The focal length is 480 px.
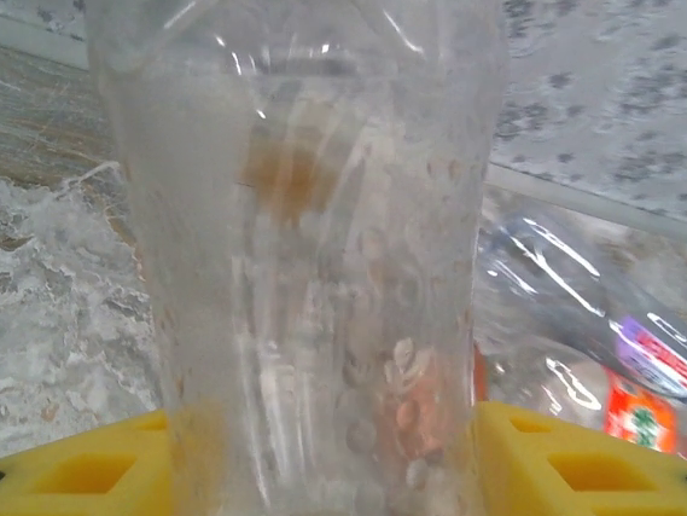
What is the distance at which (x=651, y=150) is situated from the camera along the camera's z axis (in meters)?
0.339

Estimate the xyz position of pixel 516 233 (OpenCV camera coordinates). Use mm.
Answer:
(124, -18, 344)

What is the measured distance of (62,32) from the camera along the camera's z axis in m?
0.297

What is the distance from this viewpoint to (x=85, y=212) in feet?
0.866

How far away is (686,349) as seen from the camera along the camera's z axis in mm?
288

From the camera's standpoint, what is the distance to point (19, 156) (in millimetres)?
263

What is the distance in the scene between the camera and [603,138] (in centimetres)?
33.3

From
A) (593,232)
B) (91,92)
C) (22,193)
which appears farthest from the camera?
(593,232)

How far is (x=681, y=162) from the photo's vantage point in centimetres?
34.6

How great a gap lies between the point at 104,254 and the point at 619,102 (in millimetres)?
325

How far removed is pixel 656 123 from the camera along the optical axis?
1.027ft

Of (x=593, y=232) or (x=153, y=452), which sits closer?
(x=153, y=452)

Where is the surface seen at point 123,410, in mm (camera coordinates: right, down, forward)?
(-113, 78, 241)

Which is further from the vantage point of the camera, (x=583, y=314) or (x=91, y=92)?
(x=583, y=314)

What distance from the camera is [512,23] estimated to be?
0.840 ft

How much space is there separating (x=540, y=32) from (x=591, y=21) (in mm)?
25

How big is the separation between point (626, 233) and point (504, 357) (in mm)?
159

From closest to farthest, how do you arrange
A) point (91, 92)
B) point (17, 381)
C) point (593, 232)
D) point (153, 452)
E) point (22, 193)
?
point (153, 452) < point (17, 381) < point (22, 193) < point (91, 92) < point (593, 232)

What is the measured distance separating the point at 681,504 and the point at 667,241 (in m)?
0.400

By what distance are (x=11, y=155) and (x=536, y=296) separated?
0.341m

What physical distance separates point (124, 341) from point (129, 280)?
3.3 centimetres

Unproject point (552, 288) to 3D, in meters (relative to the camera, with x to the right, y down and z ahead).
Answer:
(0.148, 0.021, 0.338)

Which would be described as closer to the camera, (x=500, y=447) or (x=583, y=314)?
(x=500, y=447)
